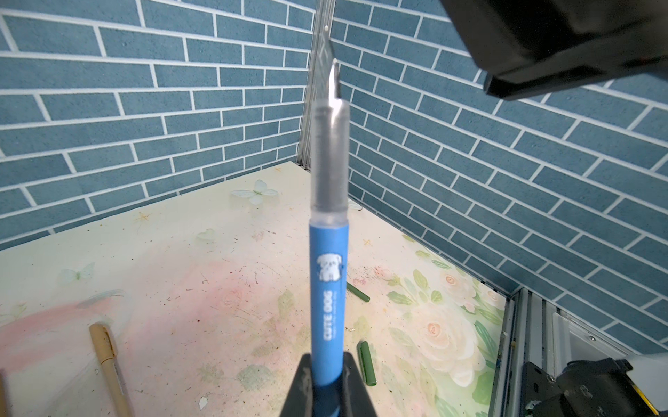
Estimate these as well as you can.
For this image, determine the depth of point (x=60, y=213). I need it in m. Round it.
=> Looks like 0.41 meters.
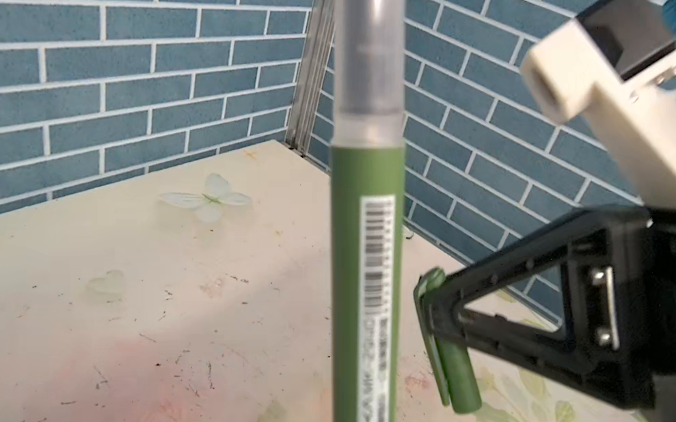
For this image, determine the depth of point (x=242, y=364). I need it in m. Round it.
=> Looks like 0.44 meters.
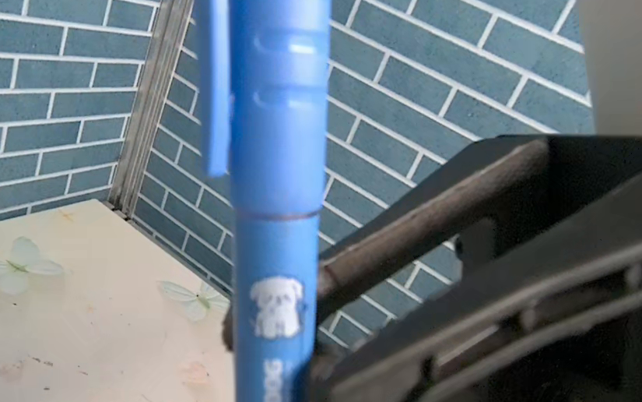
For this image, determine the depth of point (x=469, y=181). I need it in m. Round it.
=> Looks like 0.12 meters.
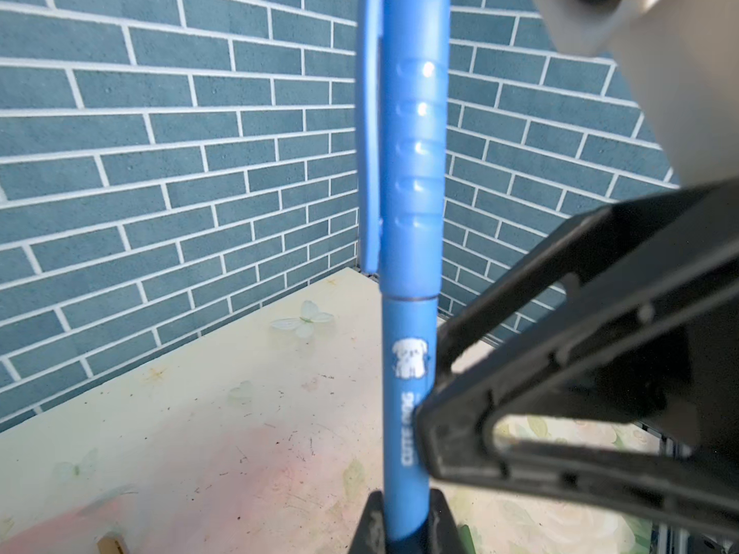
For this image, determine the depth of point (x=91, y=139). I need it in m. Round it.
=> Looks like 0.45 meters.
